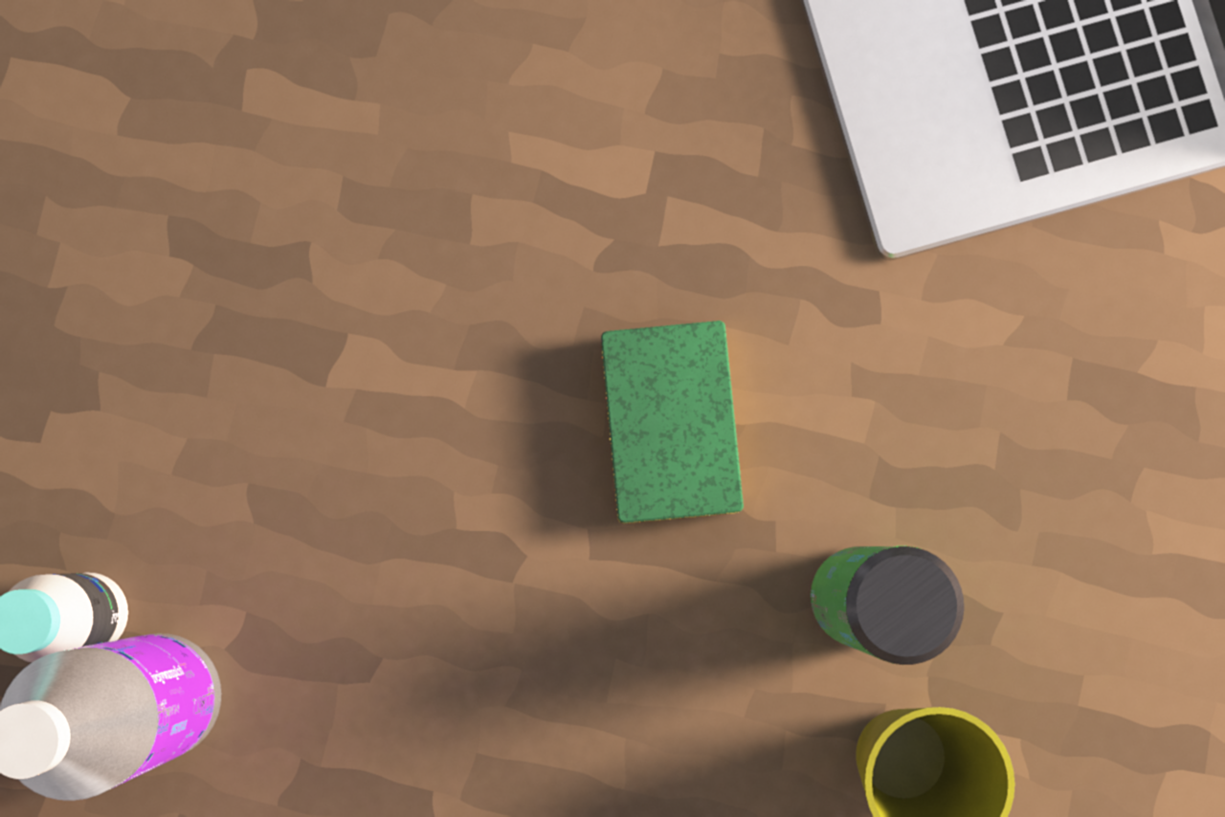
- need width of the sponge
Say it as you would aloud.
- six centimetres
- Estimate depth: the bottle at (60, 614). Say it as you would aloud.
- seventy-five centimetres
